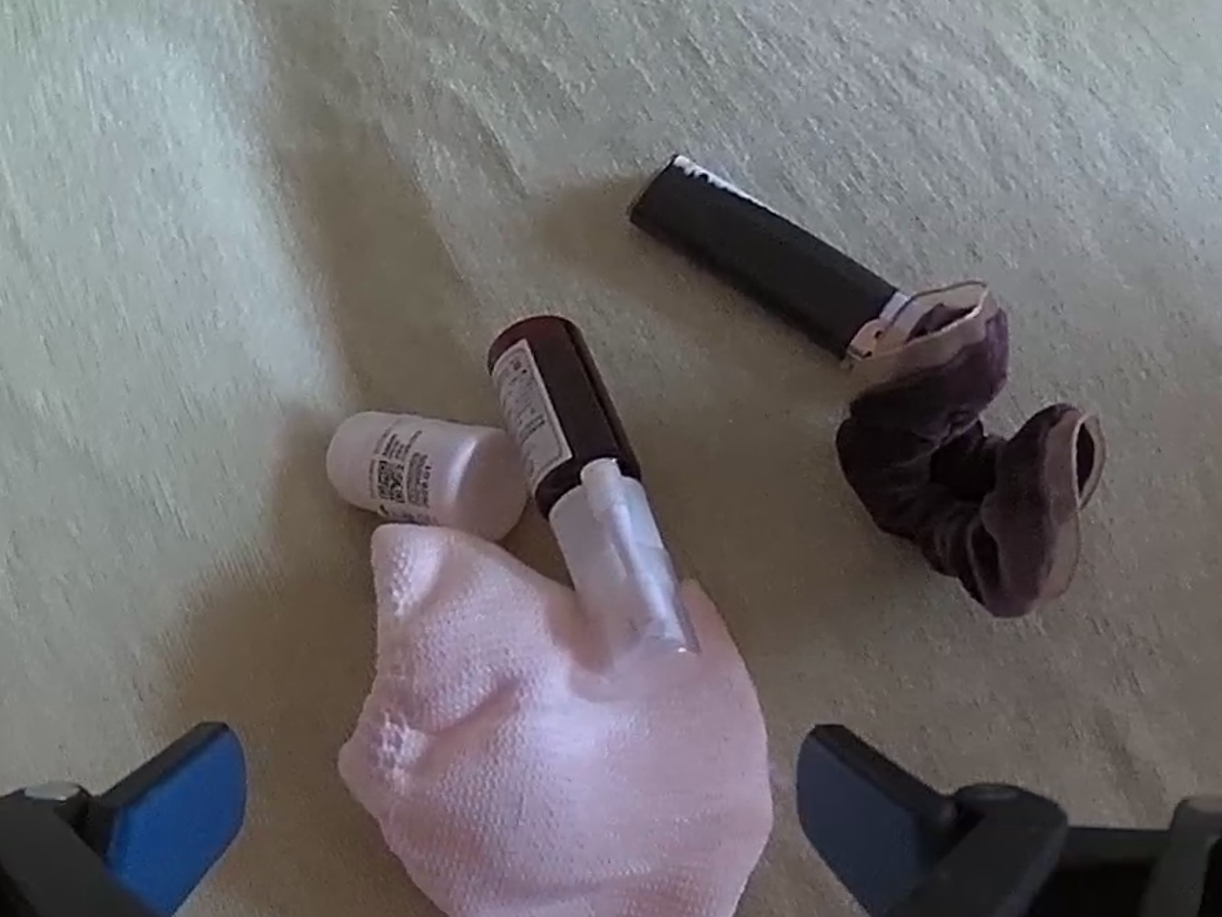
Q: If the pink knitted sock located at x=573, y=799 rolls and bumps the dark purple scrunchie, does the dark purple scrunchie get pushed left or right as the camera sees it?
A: right
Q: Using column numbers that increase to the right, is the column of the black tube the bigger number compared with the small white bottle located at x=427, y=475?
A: yes
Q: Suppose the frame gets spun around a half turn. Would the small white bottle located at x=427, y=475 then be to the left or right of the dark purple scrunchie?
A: right
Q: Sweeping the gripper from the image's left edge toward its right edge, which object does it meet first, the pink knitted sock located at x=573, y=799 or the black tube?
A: the pink knitted sock
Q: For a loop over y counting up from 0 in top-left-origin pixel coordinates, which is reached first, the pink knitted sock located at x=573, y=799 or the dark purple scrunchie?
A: the dark purple scrunchie
